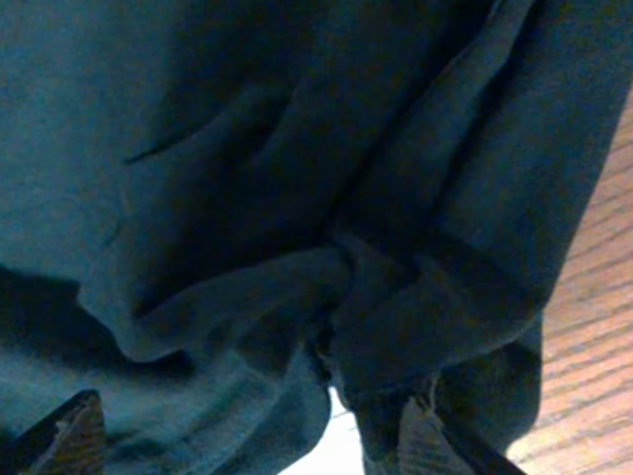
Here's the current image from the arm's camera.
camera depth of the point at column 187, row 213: 13 cm
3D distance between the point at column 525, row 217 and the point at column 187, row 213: 8 cm
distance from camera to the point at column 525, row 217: 13 cm
